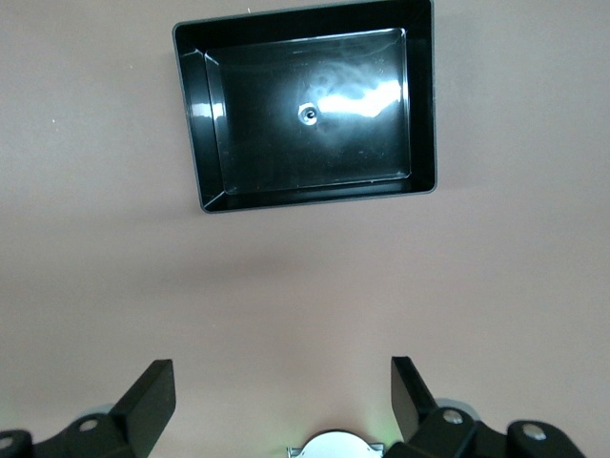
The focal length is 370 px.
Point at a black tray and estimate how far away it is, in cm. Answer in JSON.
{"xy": [310, 107], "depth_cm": 56.4}
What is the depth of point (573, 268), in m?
0.604
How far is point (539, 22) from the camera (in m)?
0.521
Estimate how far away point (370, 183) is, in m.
0.585
